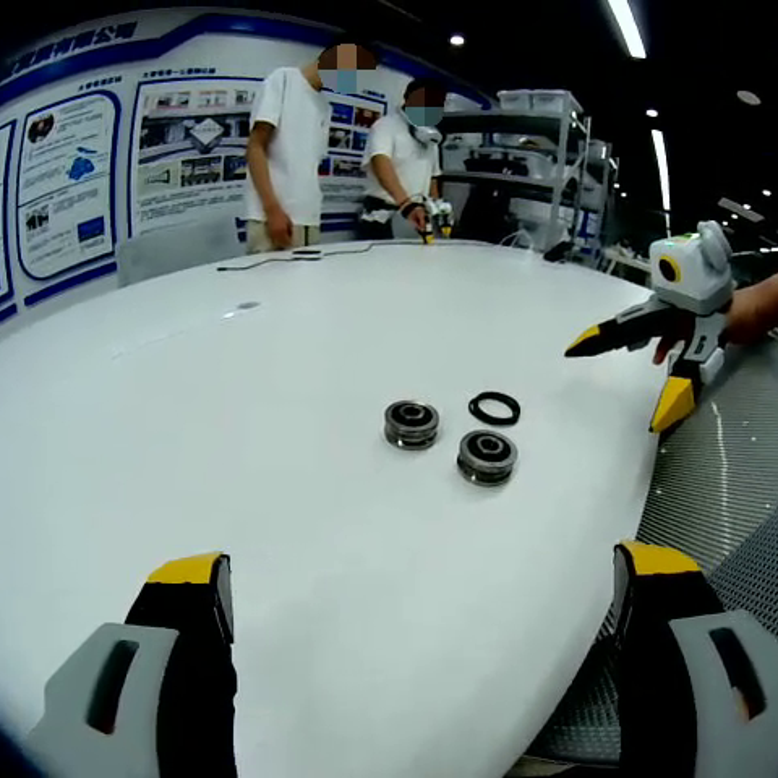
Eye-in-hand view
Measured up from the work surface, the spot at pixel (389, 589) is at 0.0 cm.
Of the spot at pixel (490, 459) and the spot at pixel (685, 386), the spot at pixel (685, 386) is higher.
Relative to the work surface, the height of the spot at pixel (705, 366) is 10.3 cm.
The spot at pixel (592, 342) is 5.9 cm above the work surface.
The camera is 17.0 cm above the work surface.
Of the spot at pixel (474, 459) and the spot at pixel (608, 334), the spot at pixel (474, 459) is lower.
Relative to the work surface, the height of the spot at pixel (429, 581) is 0.0 cm.
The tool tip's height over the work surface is 5.9 cm.
